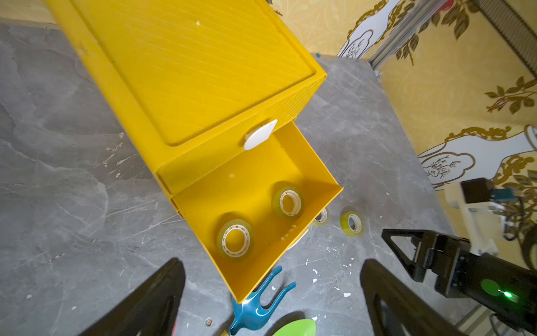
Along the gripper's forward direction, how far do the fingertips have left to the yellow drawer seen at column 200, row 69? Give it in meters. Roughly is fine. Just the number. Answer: 0.11
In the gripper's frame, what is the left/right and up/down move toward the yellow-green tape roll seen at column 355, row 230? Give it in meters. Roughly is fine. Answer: right: 0.18, then down: 0.21
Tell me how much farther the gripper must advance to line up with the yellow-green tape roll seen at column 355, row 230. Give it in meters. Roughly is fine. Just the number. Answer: 0.24
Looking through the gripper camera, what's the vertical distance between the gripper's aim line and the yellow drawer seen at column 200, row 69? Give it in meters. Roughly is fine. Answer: up: 0.08
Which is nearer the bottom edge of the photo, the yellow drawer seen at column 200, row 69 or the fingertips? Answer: the fingertips
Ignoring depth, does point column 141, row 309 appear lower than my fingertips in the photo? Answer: yes
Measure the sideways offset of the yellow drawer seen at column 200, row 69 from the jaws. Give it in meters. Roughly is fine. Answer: left: 0.06
